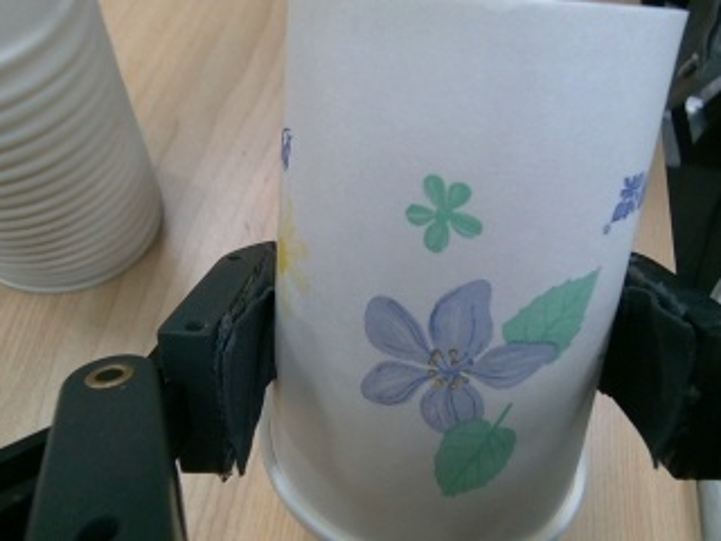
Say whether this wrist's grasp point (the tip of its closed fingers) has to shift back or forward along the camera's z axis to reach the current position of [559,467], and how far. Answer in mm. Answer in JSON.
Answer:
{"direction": "back", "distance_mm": 45}

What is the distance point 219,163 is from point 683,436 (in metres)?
0.21

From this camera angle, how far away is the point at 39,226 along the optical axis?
152 mm

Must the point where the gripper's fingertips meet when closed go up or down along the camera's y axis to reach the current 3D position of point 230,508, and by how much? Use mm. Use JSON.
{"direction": "down", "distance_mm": 73}

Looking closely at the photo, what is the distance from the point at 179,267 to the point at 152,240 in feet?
0.05

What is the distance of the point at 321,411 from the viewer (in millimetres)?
64

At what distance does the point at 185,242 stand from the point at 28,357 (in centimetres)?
6.8

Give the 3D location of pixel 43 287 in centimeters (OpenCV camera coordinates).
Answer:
(-11.6, 0.6, 18.4)

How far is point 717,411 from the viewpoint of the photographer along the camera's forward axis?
5.8 centimetres

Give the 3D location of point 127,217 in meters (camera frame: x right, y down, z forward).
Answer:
(-0.083, -0.019, 0.178)

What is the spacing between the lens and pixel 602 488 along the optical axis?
0.19 meters

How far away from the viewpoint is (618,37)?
0.04 meters

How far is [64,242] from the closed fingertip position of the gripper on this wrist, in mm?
124

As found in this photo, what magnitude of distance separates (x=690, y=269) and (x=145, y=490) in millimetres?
301

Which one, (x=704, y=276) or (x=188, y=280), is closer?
(x=188, y=280)

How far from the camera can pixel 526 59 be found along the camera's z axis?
0.04 meters

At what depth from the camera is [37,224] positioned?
0.493ft

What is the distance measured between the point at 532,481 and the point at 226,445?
41 millimetres

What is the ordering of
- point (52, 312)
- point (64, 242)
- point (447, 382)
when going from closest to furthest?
point (447, 382), point (64, 242), point (52, 312)

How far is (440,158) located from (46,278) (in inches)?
6.99

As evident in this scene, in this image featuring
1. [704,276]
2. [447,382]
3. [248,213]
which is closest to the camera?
[447,382]

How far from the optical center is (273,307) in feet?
0.25

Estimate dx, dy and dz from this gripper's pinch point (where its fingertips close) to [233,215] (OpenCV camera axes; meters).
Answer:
(-0.069, -0.031, 0.101)

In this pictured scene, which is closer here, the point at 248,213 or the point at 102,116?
the point at 102,116

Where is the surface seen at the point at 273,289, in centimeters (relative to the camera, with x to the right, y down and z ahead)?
(-1.3, 0.3, 7.7)

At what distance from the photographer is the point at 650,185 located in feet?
0.87
